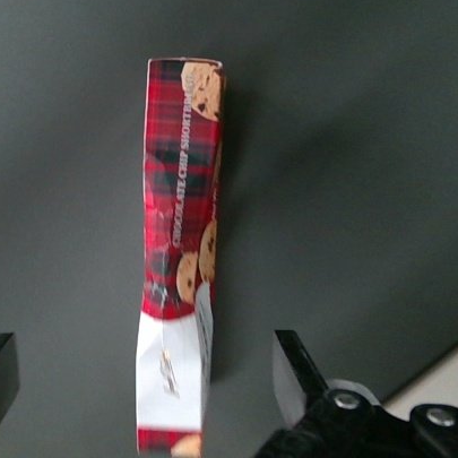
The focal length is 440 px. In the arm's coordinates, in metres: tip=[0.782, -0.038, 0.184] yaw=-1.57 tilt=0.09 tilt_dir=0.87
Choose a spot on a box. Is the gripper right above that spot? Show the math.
Box: at (180, 255)
Where the gripper would land: (161, 272)
Offset right in the picture ≈ 0.010 m
Offset up in the picture ≈ 0.010 m
Picture right, in the arm's axes = (cos(yaw), sin(yaw)) = (cos(-1.57), sin(-1.57)) = (0.001, -1.000)
Picture up, in the arm's axes = (-sin(yaw), cos(yaw)) = (1.000, 0.001)
Move = offset right × picture right + offset up × picture up = 0.010 × (0.001, -1.000) + 0.010 × (1.000, 0.001) = (0.010, -0.010) m
Target = tip + move = (0.782, -0.038) + (0.010, -0.010) = (0.792, -0.048) m
Length of the move = √(0.010² + (-0.010)²) = 0.014 m
Lined up (within 0.02 m)? 0.014 < 0.02, so yes
